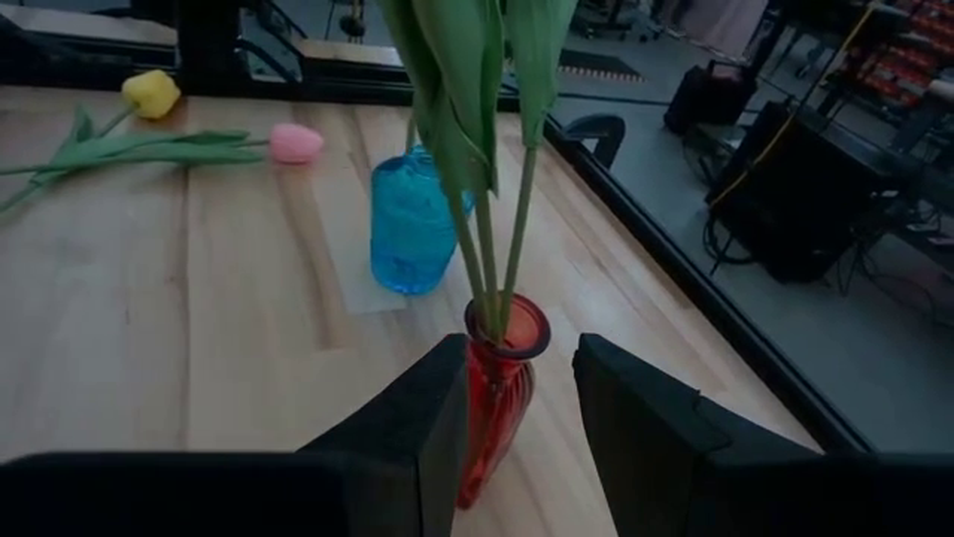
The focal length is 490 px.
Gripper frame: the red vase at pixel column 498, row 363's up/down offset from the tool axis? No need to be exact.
5 centimetres down
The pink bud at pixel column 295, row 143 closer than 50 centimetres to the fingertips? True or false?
true
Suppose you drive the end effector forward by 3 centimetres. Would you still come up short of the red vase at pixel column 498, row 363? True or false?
true
